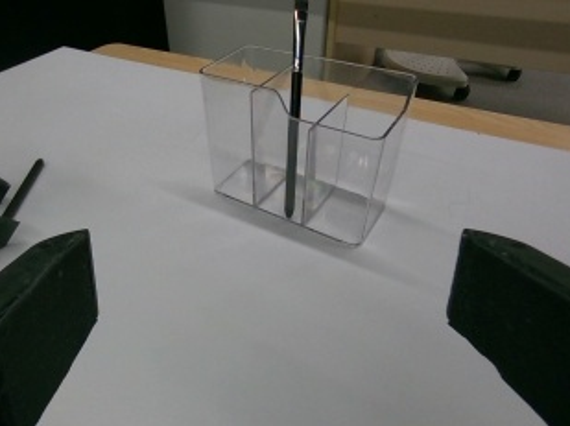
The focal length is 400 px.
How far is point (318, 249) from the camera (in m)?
0.277
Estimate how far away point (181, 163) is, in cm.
36.7
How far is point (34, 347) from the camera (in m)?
0.068
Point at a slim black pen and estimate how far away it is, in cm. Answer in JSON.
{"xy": [292, 161], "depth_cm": 26.1}
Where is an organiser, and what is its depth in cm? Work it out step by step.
Location: (356, 96)
Endpoints: (273, 215), (314, 58)
Apparent span = √((314 - 273)² + (215 - 58)²) = 162 px
Physical span ≈ 11.4 cm
Depth = focal length × physical span / apparent span = 400 × 11.4 / 162 = 28.1 cm
